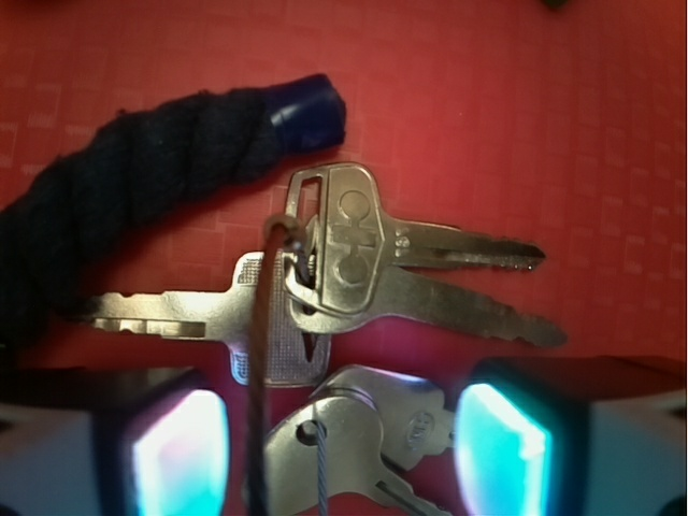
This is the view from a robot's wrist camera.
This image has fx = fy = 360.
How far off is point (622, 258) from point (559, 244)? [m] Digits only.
0.019

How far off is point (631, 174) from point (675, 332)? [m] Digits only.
0.043

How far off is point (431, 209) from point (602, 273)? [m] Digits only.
0.045

